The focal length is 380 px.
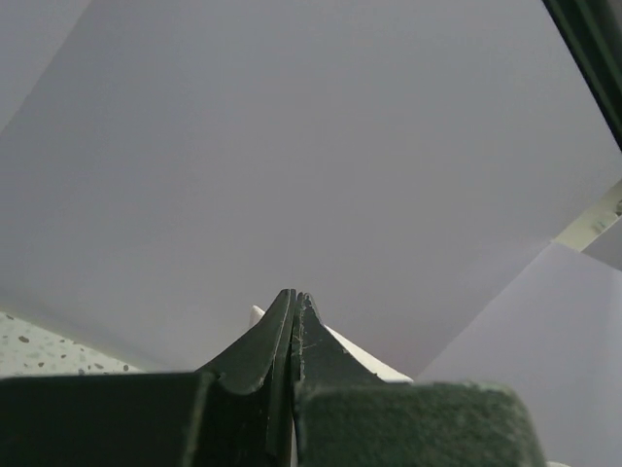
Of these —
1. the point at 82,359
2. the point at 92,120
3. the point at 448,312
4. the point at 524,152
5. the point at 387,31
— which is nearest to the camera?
the point at 92,120

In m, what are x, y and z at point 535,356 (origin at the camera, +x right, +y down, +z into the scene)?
(0.584, 0.322, 1.007)

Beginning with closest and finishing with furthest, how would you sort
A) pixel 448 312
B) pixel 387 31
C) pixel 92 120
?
1. pixel 92 120
2. pixel 387 31
3. pixel 448 312

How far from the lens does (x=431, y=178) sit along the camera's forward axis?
35.16 inches

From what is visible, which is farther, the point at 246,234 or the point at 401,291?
the point at 401,291

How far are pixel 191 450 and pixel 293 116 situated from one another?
0.770m

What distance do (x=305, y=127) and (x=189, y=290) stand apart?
444mm

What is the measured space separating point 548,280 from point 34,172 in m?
1.254

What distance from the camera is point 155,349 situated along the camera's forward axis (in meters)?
0.903

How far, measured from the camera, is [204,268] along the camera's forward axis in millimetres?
847

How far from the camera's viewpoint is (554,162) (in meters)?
0.964

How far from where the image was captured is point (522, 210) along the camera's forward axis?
1003 millimetres

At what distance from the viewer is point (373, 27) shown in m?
0.723

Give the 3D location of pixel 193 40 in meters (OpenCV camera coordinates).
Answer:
(-0.217, -0.345, 0.661)

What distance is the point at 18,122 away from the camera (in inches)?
25.51

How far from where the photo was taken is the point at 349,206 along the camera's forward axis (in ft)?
2.859

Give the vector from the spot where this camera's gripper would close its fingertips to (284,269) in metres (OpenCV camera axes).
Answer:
(-0.070, 0.052, 0.751)

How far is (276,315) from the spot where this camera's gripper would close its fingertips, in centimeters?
3.5

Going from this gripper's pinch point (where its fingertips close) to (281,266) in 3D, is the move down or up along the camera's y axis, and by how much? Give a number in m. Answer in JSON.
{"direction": "down", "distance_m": 0.045}

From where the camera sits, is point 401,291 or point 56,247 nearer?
point 56,247

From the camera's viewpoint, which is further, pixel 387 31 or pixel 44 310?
pixel 44 310

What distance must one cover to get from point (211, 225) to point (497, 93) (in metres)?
0.696

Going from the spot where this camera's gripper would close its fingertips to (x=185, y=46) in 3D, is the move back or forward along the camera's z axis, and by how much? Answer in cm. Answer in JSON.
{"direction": "forward", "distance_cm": 51.3}

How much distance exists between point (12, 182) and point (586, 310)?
133.2 centimetres

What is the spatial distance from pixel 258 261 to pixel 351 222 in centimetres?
23.5

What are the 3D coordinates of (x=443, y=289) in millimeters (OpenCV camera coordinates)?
(352, 147, 1052)

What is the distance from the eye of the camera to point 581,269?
1026mm
